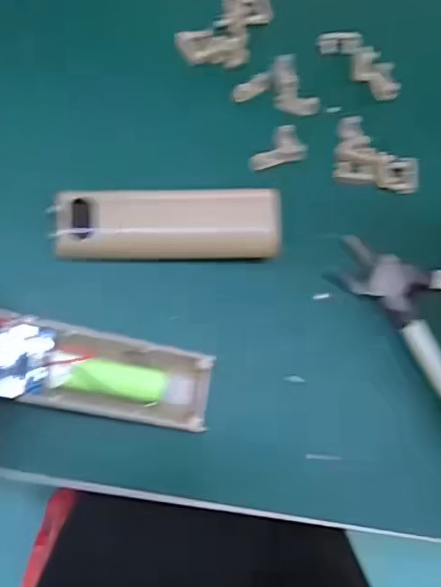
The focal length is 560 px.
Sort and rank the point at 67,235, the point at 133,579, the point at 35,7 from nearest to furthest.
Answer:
the point at 67,235 < the point at 35,7 < the point at 133,579

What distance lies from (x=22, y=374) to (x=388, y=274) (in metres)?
0.181

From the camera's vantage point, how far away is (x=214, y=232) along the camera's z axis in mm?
273

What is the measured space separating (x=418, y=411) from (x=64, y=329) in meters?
0.179

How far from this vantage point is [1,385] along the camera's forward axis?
22.1cm

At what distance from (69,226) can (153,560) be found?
0.242 m

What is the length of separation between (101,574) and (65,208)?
249 millimetres

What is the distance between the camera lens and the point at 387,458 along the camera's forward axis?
29.3 centimetres

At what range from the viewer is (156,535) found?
0.374m

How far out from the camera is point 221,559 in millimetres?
376

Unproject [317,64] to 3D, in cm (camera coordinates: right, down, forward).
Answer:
(5.1, -12.5, 31.8)

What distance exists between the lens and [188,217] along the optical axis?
10.69 inches

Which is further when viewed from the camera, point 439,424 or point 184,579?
point 184,579

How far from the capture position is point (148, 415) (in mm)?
243

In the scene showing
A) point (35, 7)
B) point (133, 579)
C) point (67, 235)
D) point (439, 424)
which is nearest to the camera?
point (67, 235)

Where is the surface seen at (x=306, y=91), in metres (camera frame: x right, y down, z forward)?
(0.046, -0.110, 0.317)

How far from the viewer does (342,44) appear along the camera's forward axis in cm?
31.7

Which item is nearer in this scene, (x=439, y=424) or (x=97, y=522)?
(x=439, y=424)

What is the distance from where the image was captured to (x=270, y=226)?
0.271 metres

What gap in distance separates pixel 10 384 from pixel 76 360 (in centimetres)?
2.9

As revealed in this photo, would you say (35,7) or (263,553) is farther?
(263,553)

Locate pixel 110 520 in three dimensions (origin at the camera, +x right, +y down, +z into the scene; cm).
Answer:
(-7.6, 15.8, 37.2)
